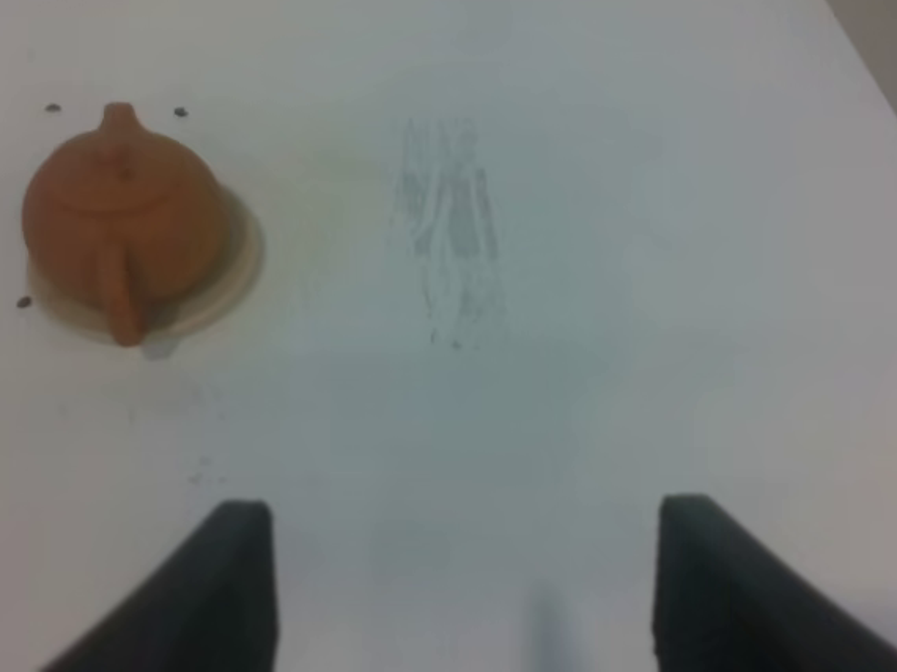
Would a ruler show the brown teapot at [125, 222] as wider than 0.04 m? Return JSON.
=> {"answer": true}
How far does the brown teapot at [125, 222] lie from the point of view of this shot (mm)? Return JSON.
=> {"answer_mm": 412}
